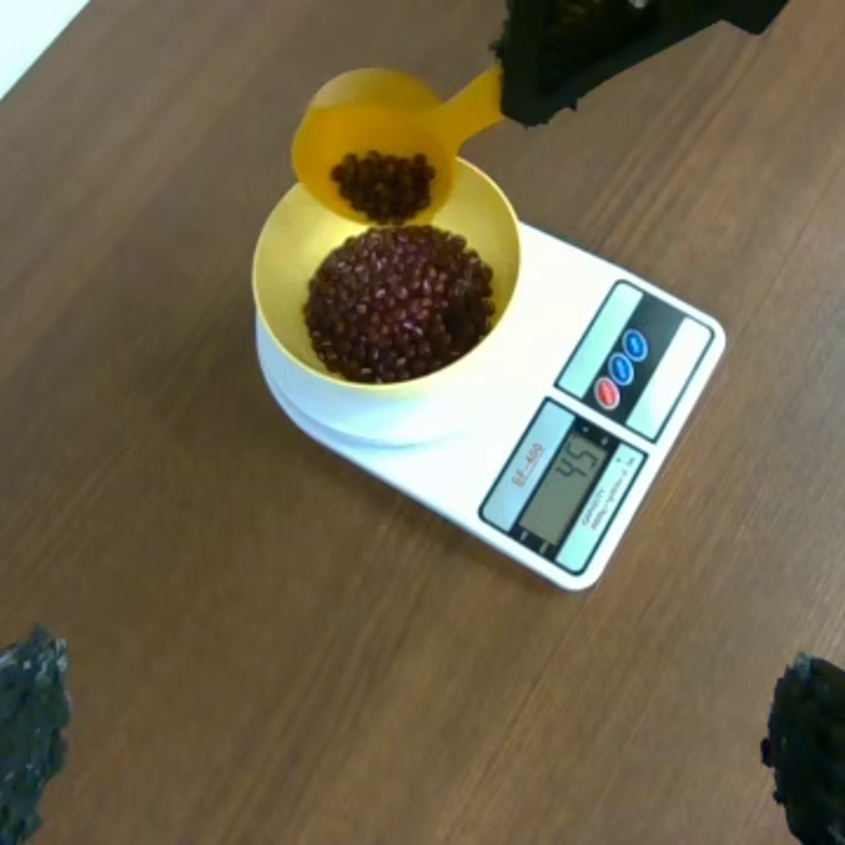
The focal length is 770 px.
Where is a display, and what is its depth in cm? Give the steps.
Location: (548, 517)
Opposite edges: (537, 534), (590, 442)
Apparent span = √((590 - 537)² + (534 - 442)²) = 106 px
True span ≈ 5.1 cm
Depth = focal length × true span / apparent span = 770 × 5.1 / 106 = 37.0 cm
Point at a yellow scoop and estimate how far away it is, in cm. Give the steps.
Location: (374, 109)
Opposite edges: (294, 147), (461, 144)
Apparent span = √((461 - 294)² + (147 - 144)²) = 167 px
True span ≈ 6.5 cm
Depth = focal length × true span / apparent span = 770 × 6.5 / 167 = 30.0 cm
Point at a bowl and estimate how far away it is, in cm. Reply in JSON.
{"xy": [306, 231], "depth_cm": 35.9}
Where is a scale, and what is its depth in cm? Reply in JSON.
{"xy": [531, 456], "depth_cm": 36.0}
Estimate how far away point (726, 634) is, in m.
0.346
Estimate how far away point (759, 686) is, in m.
0.337
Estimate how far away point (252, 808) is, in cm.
34.5
